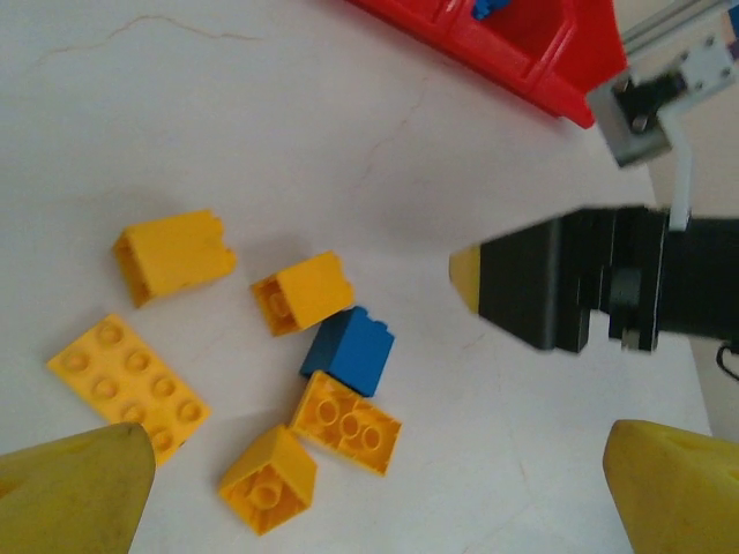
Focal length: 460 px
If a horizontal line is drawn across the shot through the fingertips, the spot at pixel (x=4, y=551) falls below it.
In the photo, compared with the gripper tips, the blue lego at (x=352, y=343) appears higher.
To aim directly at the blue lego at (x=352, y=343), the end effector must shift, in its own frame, down.
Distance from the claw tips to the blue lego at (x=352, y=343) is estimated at 15 centimetres.
